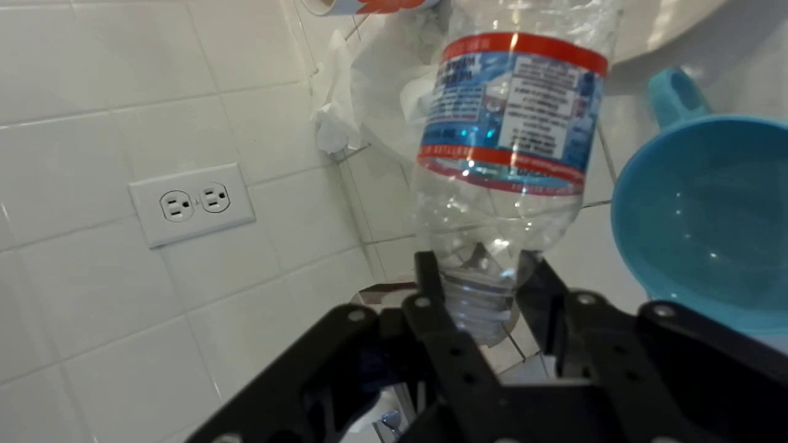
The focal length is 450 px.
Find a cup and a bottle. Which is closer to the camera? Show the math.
Cup: pixel (702, 216), depth ≈ 23.6 cm
Bottle: pixel (511, 117), depth ≈ 13.6 cm
Comparison: 13.6 < 23.6
Closer to the camera: bottle
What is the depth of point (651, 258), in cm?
23.9
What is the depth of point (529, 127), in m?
0.14
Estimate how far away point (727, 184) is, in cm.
22.2
